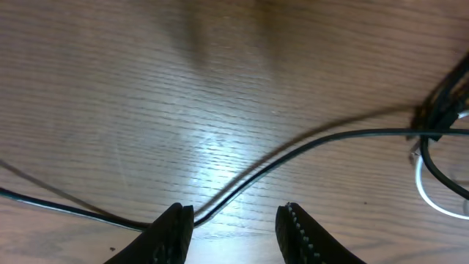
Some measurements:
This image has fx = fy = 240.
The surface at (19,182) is 0.0 in above the work surface.
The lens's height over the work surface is 5.6 in.
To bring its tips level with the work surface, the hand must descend 2.8 in.
